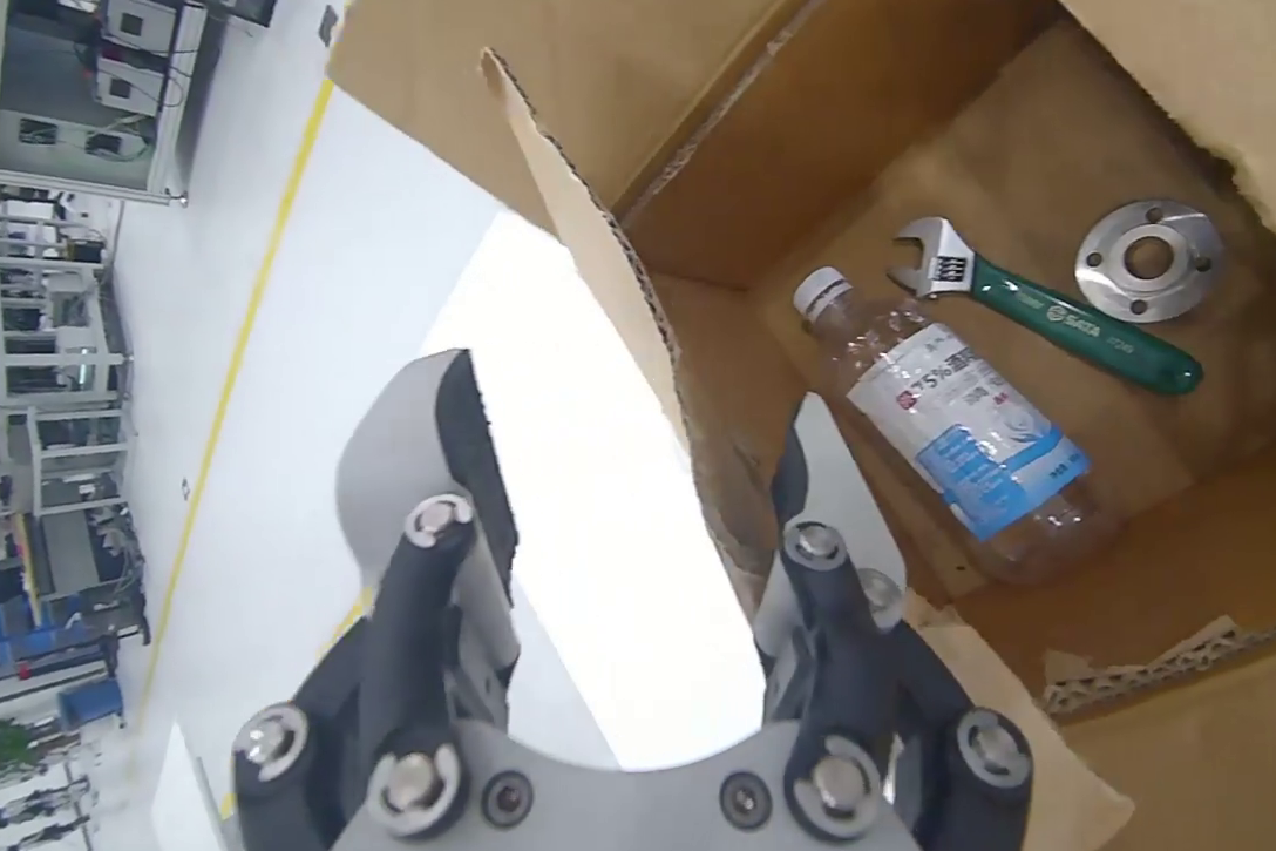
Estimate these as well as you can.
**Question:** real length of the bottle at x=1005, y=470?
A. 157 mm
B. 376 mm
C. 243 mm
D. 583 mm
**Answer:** A. 157 mm

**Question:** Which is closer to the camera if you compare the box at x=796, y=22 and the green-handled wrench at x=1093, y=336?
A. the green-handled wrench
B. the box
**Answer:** B. the box

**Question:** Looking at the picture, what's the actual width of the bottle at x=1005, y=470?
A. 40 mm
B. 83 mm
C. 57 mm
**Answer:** C. 57 mm

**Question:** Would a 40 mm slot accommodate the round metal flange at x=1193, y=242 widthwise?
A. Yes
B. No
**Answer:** B. No

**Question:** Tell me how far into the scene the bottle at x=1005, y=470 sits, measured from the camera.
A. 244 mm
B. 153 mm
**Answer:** A. 244 mm

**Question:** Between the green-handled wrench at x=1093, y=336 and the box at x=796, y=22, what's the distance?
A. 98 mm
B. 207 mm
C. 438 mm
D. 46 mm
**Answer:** B. 207 mm

